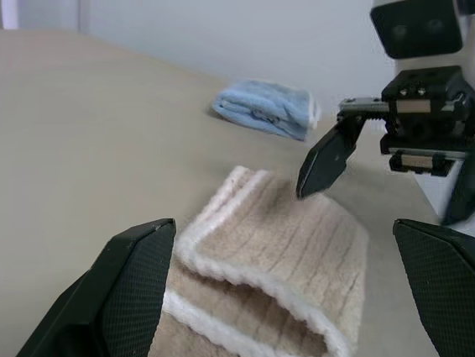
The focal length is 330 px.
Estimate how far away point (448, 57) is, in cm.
17.9
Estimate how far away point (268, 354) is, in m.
0.15
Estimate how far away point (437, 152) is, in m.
0.19
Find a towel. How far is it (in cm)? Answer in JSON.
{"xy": [284, 111], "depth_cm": 45.8}
